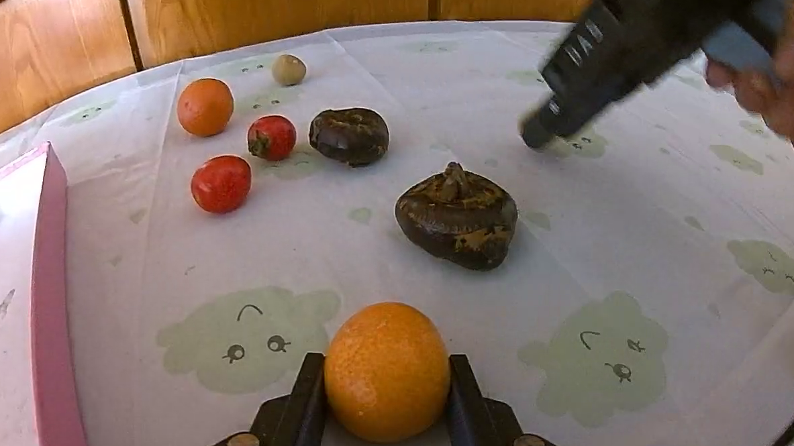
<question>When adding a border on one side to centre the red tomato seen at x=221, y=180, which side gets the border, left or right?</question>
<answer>left</answer>
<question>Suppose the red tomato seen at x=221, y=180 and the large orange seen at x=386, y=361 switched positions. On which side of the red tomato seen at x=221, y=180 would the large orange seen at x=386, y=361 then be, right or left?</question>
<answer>left</answer>
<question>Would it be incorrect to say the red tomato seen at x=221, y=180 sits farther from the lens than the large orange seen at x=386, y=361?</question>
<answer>no</answer>
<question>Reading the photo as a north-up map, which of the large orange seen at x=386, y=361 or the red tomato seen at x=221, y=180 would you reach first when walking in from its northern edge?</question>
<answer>the red tomato</answer>
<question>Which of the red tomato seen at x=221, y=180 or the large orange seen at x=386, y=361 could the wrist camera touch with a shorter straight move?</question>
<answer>the large orange</answer>
